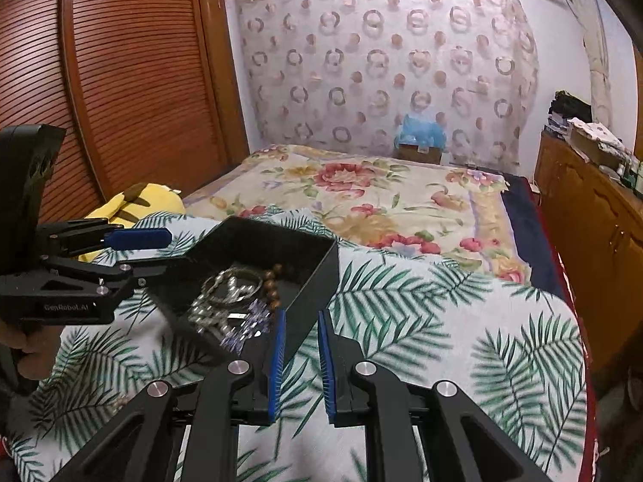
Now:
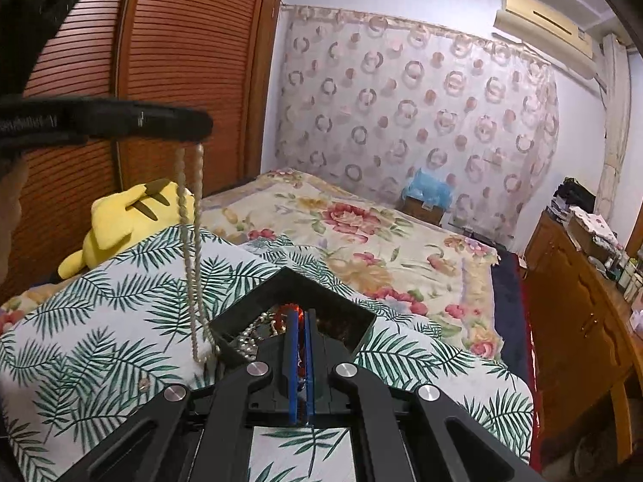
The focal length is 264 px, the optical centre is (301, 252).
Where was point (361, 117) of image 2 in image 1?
[334, 78]
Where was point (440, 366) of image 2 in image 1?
[445, 295]
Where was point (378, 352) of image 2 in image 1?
[361, 290]
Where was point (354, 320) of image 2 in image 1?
[314, 254]
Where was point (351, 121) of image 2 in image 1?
[323, 85]
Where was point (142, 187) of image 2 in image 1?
[120, 195]
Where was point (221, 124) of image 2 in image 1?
[190, 120]
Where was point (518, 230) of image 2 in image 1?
[522, 156]
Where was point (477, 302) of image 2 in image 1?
[493, 232]
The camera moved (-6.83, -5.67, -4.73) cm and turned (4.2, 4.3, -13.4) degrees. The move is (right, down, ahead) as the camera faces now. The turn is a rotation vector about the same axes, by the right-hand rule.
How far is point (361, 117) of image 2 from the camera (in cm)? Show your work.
In image 1: (334, 78)
Lens distortion: too large to triangulate
Depth ≈ 183.7 cm
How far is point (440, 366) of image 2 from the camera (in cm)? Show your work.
In image 1: (445, 295)
Lens distortion: too large to triangulate
Depth ≈ 27.8 cm
